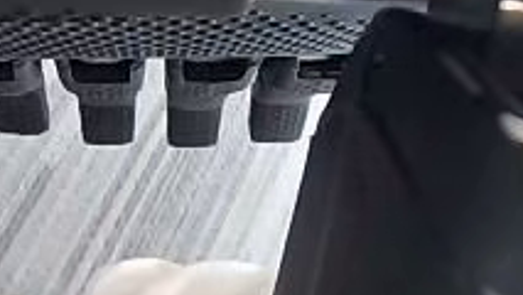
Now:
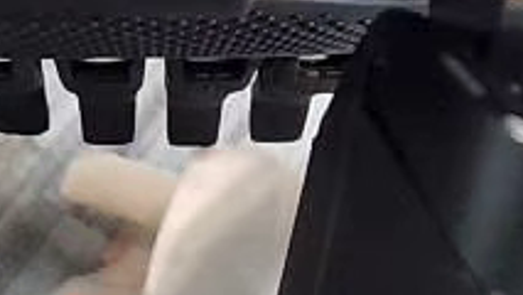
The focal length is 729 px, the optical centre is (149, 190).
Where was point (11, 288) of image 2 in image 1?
out of view
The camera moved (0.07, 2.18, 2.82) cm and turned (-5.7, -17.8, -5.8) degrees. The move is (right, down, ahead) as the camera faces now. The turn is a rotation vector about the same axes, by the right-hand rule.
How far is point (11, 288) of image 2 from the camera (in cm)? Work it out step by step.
In image 1: out of view, so can't triangulate
Depth by eye: about 57.6 cm
